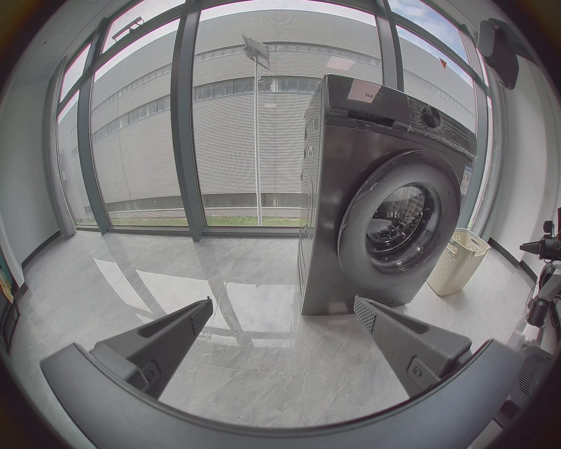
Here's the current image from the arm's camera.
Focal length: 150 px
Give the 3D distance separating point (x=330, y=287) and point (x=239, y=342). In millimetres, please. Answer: 425 mm
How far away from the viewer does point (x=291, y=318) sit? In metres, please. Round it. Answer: 0.61 m
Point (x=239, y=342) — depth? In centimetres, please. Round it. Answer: 50 cm
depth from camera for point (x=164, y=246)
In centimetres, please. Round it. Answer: 106 cm
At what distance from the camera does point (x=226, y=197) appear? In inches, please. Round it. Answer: 46 in
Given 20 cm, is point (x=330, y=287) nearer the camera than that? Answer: no
